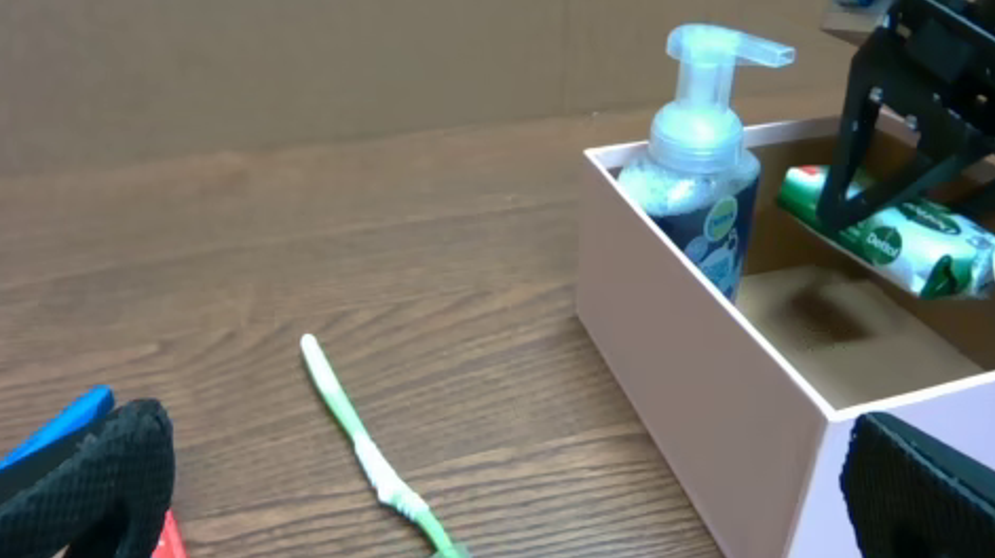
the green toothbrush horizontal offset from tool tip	0.05 m left
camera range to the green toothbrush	0.28 m
